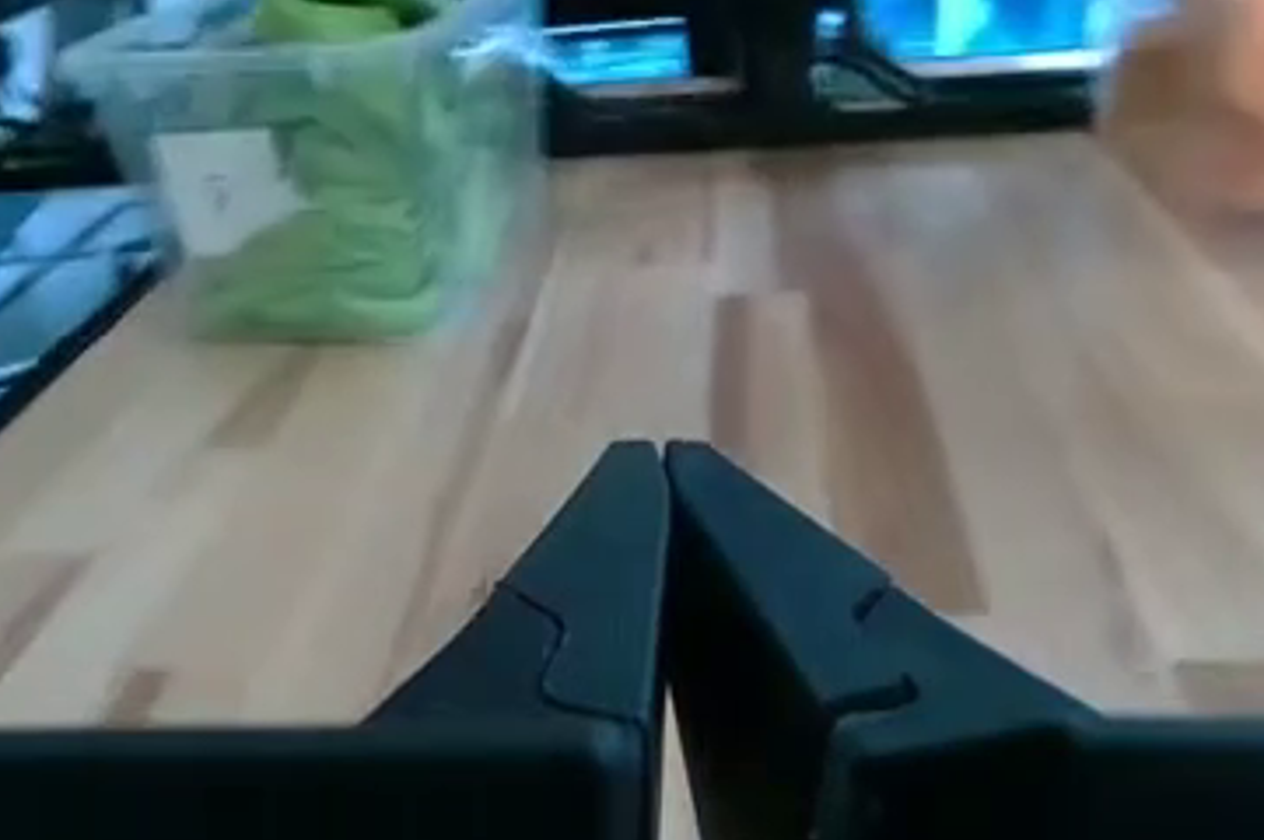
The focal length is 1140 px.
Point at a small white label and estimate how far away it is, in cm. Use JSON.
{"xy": [218, 173], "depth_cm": 54.2}
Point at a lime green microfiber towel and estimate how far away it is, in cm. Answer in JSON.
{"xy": [344, 274], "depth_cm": 55.9}
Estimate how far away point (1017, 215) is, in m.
0.611
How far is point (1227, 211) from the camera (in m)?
0.527
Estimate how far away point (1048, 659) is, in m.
0.322
